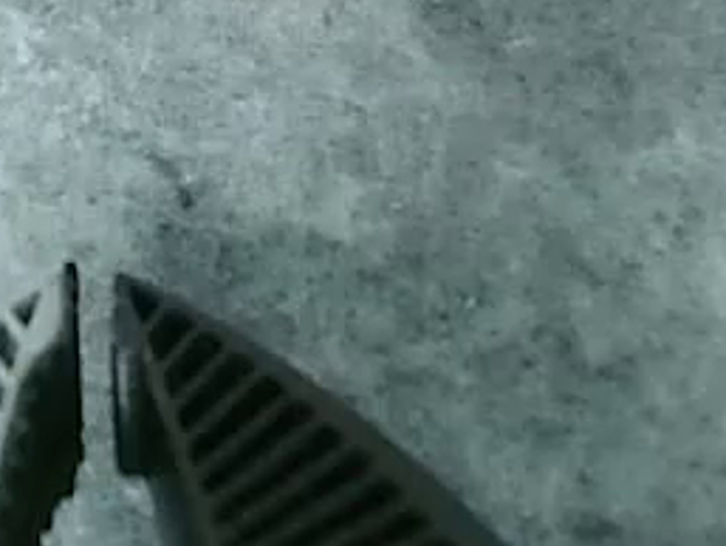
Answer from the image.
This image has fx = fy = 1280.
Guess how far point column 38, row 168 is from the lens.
Close to 6.5 in.

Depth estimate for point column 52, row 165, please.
6.5 in or so.

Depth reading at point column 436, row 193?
Looks like 6.7 in.

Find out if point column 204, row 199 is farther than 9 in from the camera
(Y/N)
N.

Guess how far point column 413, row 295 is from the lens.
I'd estimate 6.7 in.

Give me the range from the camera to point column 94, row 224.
The depth is 6.6 in.

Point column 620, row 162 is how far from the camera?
6.7 in or so.

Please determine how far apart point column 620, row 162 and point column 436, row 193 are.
About 0.9 in apart.

